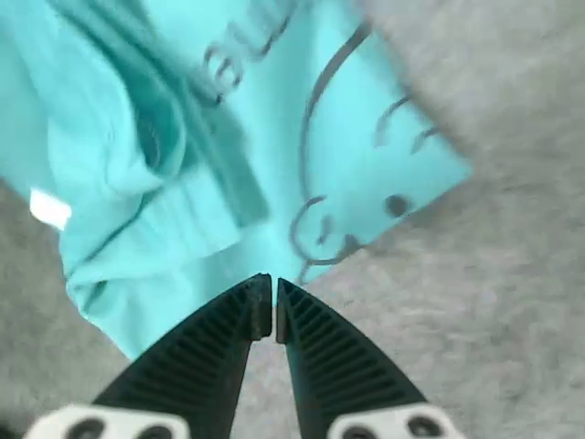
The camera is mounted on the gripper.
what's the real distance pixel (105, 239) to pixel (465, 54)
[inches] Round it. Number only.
6
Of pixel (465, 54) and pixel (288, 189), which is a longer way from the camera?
pixel (288, 189)
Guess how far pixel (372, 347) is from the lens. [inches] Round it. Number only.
4
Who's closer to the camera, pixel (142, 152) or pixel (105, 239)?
pixel (142, 152)
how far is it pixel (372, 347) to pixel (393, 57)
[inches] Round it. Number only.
4
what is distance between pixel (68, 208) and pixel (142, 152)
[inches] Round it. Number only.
2
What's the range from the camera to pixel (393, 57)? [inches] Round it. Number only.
5
